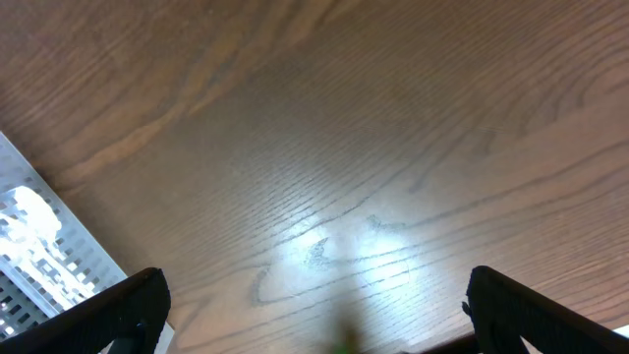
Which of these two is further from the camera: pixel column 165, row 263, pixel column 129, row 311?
pixel column 165, row 263
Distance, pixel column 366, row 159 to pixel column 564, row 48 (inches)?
7.5
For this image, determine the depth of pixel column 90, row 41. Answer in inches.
11.4
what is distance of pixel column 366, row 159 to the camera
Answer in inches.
12.2
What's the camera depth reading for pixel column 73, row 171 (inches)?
13.1
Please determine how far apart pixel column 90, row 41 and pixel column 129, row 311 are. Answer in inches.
12.1
